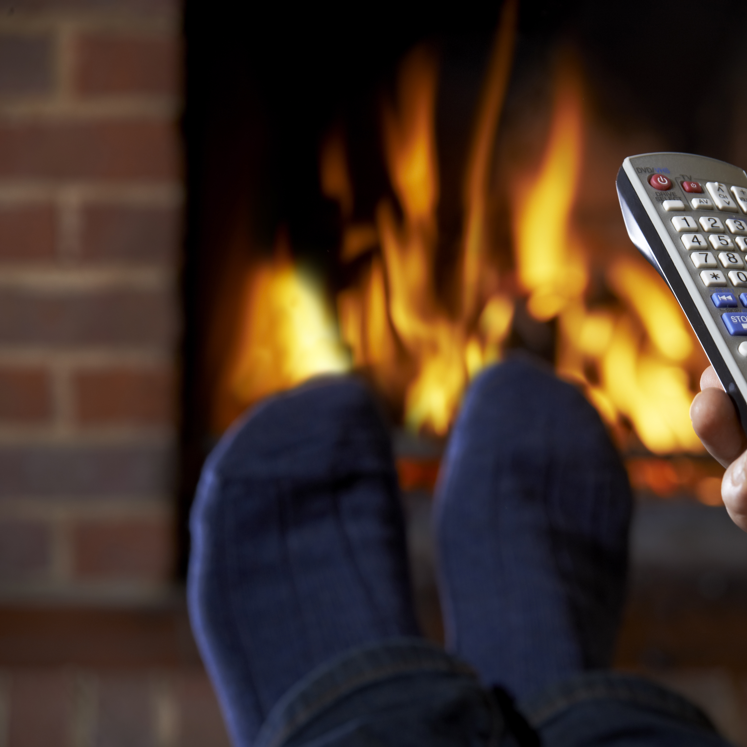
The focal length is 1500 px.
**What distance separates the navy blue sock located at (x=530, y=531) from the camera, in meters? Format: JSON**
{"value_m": 0.856}

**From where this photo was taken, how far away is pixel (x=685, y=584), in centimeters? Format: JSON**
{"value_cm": 87.0}

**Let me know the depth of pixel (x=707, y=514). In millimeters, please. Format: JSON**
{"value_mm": 882}

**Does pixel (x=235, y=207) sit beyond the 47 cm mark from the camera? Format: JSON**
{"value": true}

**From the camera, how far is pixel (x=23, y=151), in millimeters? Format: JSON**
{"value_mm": 797}

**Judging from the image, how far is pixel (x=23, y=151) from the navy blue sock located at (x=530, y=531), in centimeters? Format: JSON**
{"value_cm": 34.4}

